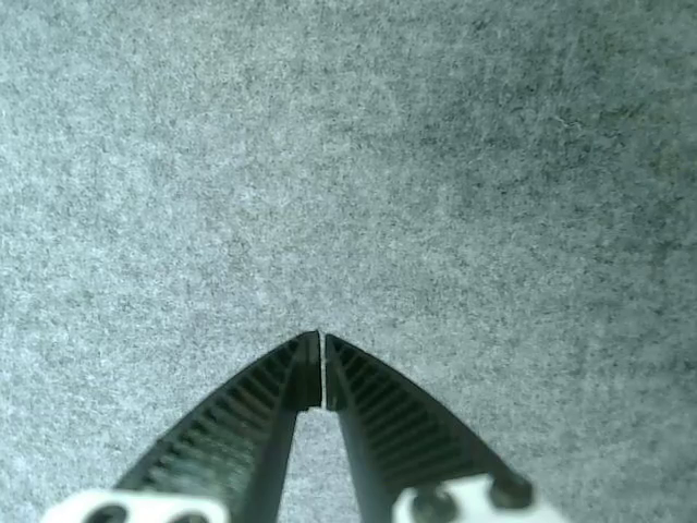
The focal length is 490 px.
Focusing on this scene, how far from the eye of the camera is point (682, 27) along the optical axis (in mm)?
177

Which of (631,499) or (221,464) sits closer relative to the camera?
(221,464)

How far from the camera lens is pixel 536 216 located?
19.7 cm

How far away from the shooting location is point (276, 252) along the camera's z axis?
0.711 ft

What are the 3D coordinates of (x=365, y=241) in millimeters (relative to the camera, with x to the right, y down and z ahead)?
(8, -9, 210)

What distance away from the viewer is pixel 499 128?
19.3 cm

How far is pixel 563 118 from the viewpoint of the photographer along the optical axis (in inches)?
7.44

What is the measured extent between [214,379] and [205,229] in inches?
2.83

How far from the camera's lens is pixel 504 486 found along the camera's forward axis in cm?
7.8

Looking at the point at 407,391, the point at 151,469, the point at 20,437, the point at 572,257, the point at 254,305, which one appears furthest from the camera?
the point at 20,437

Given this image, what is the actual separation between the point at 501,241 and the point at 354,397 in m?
0.118

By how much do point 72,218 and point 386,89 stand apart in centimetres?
15.4

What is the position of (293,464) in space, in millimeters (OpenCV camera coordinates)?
(-25, 97, 236)

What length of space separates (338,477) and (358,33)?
197 mm

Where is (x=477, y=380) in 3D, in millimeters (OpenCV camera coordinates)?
(57, 52, 215)

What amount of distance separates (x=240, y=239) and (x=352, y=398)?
12.7cm

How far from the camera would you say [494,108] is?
0.192m

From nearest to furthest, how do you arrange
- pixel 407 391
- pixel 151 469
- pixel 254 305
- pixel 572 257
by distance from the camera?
1. pixel 151 469
2. pixel 407 391
3. pixel 572 257
4. pixel 254 305

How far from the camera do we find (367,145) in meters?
0.202

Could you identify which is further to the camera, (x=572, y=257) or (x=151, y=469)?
(x=572, y=257)

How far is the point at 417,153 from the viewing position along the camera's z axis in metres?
0.200

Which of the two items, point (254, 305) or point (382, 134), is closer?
point (382, 134)

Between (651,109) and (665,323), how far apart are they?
0.084 metres
